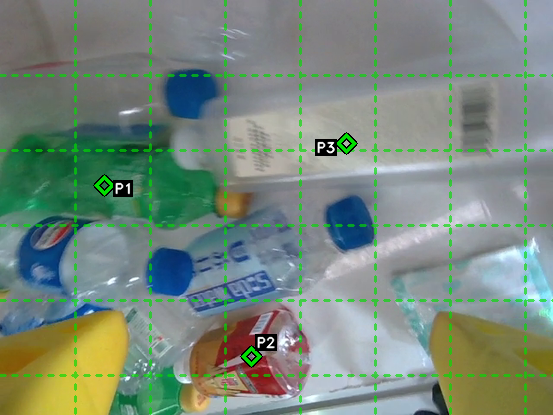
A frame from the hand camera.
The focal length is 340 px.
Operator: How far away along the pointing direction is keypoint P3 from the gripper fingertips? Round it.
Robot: 4 inches
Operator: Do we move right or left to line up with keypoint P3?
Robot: right
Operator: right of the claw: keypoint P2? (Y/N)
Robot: N
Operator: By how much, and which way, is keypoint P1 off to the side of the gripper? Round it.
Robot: left by 5 inches
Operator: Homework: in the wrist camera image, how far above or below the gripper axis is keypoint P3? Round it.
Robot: up by 1 inch
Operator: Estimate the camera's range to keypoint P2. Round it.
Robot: 10 inches
